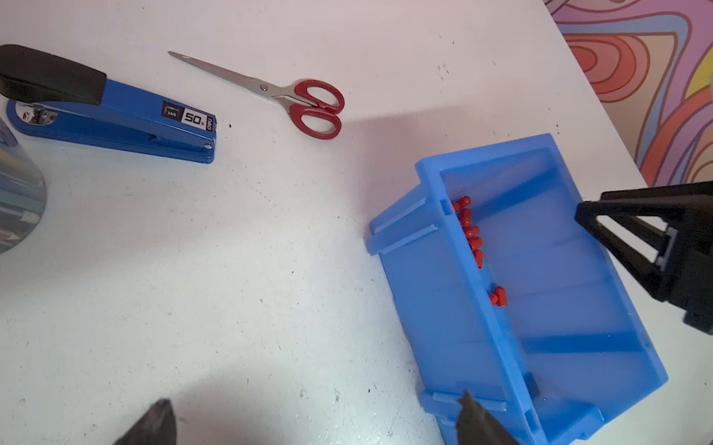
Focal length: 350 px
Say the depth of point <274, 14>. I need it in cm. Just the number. 39.5
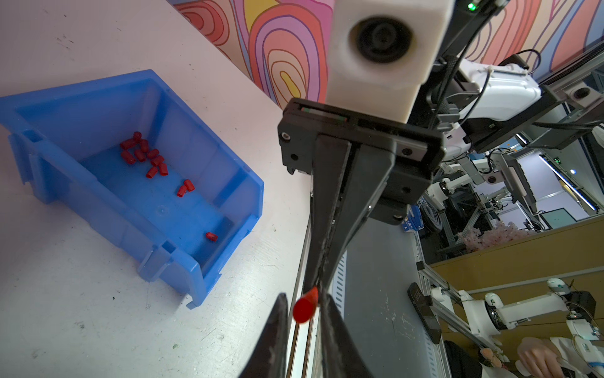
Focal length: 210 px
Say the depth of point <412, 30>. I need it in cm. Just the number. 8.3
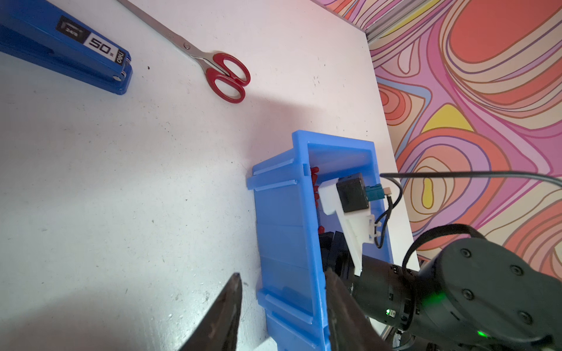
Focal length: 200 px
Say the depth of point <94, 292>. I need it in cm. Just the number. 16.5
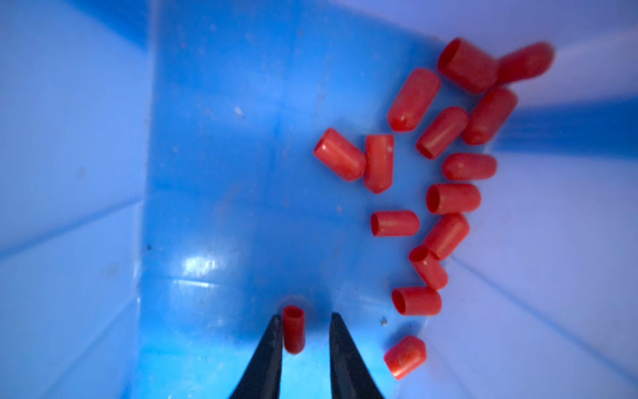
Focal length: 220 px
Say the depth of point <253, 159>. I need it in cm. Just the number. 8.2
